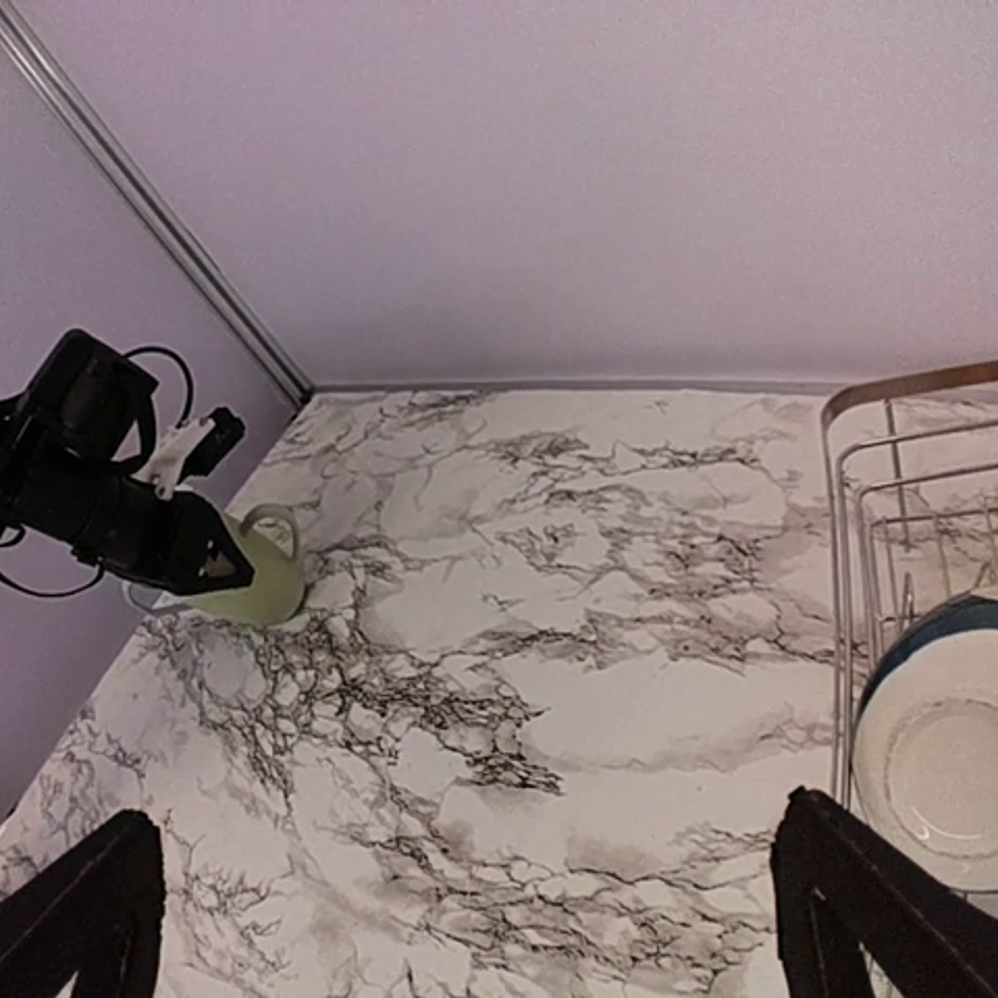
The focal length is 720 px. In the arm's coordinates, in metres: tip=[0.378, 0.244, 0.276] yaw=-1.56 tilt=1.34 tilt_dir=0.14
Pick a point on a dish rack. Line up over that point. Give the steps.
Dish rack: pixel (924, 462)
Going straight down, the gripper lands: below the image
Error right in the image ≈ 0.193 m
Error up in the image ≈ 0.264 m
Image right, in the arm's axes = (cos(yaw), sin(yaw)) = (cos(-1.56), sin(-1.56)) = (0.011, -1.000)
Image up, in the arm's axes = (-sin(yaw), cos(yaw)) = (1.000, 0.011)
Move = error right × image right + error up × image up = 0.193 × (0.011, -1.000) + 0.264 × (1.000, 0.011) = (0.266, -0.190) m
New position = tip + move = (0.378, 0.244) + (0.266, -0.190) = (0.644, 0.054) m
Distance to move = √(0.266² + (-0.190)²) = 0.327 m
Already lined up (within 0.02 m)? 0.327 ≥ 0.02, so no
